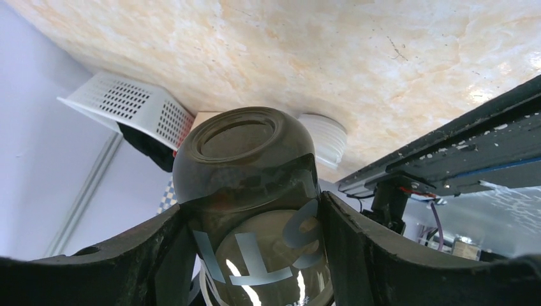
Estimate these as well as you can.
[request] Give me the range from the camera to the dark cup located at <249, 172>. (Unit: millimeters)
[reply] I'd estimate 106 mm.
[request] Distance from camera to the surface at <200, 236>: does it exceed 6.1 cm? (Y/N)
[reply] Y
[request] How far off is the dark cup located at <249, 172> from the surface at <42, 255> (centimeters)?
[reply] Approximately 95.6 cm.
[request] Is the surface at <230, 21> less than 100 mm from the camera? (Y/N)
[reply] N
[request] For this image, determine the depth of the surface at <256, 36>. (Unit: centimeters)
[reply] Somewhere near 28.8 cm.
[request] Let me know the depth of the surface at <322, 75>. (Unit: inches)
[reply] It's 12.1 in away.
